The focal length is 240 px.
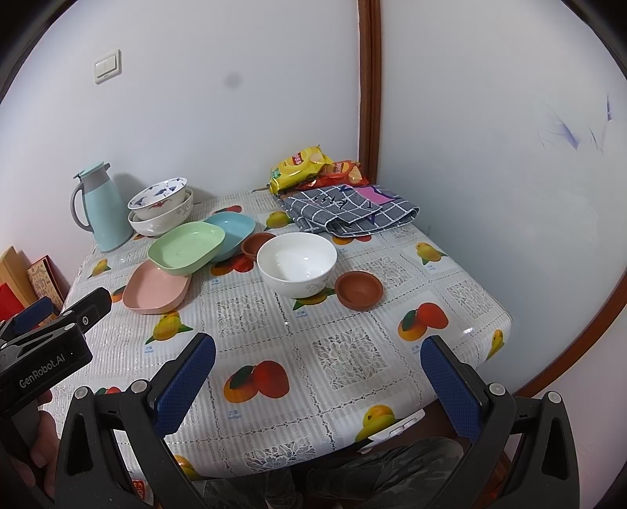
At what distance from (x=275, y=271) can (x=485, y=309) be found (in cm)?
36.5

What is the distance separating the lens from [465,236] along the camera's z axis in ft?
1.719

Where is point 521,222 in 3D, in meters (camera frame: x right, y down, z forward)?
(0.415, -0.091, 0.357)

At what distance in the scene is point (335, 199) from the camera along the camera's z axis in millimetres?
555

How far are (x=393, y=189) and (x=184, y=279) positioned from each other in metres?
0.675

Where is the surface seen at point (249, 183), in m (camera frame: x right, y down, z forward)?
(-0.220, -0.265, 0.717)

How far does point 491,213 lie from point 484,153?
0.444 ft

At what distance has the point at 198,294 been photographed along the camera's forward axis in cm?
37.9

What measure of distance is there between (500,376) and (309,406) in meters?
0.563

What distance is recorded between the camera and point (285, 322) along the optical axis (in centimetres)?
33.8

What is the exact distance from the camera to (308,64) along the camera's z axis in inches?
21.45

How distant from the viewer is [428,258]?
1.425 feet

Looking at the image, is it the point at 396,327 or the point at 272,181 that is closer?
the point at 396,327

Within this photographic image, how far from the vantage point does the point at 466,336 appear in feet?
0.997

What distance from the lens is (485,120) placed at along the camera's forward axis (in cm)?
35.1

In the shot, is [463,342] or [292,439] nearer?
[292,439]

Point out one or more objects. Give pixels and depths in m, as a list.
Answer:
- table (352, 352): 0.301 m

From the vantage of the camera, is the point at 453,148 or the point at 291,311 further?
the point at 453,148
